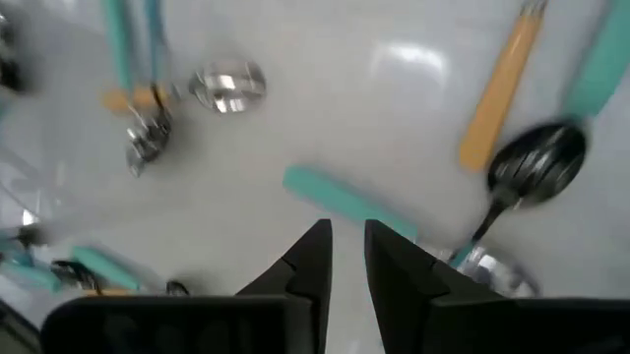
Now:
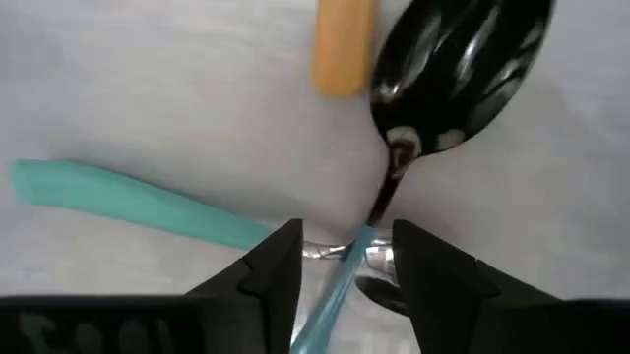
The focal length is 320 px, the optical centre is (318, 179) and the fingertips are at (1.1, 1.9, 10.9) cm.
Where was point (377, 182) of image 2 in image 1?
[481, 219]
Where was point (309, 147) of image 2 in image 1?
[446, 191]
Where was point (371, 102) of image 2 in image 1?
[488, 174]
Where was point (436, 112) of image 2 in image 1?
[523, 185]
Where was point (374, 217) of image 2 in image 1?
[475, 239]
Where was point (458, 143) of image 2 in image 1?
[532, 206]
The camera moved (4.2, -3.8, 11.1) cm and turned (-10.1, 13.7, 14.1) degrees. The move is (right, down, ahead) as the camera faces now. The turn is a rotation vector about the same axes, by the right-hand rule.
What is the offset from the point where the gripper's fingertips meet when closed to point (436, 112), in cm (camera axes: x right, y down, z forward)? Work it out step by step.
Same point in image 1: (523, 185)
Lens distortion: too large to triangulate
Depth ≈ 9.6 cm
Right of the camera = (x - centre x) * depth / focal length = (436 - 318) * 9.6 / 320 = 3.5 cm
Down from the camera = (y - centre y) * depth / focal length = (112 - 179) * 9.6 / 320 = -2.0 cm
Offset = (right, down, depth) - fingertips = (3.5, -2.0, 9.6) - (1.1, 1.9, 10.9) = (2.4, -3.9, -1.3) cm
Would the fingertips close on that exact spot? no
